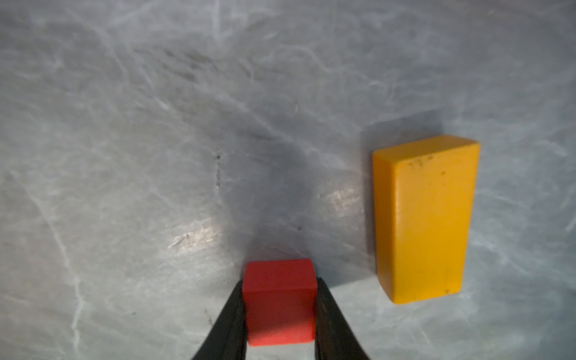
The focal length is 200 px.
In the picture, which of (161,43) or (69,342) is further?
(69,342)

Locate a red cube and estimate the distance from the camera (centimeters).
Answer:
(279, 301), 8.2 centimeters

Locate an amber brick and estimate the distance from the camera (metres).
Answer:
[424, 218], 0.072 metres

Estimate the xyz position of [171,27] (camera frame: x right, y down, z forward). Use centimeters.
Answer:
(-3.4, -4.3, 6.3)

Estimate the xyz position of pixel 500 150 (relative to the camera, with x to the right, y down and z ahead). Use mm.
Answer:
(87, -9, 80)

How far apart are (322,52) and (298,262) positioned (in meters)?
0.08

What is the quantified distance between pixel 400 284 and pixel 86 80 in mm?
132

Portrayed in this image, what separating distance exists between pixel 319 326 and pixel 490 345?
0.12m

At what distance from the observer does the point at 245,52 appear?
0.07 m

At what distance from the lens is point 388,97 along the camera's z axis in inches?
2.84

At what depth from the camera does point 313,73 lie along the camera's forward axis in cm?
6.9

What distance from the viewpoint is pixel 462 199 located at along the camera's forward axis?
0.07 metres

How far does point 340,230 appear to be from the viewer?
3.48 inches

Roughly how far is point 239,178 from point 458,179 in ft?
0.25

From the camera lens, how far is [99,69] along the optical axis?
65mm

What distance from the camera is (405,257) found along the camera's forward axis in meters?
0.08

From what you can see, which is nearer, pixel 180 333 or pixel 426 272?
pixel 426 272

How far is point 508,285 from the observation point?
10.3 cm
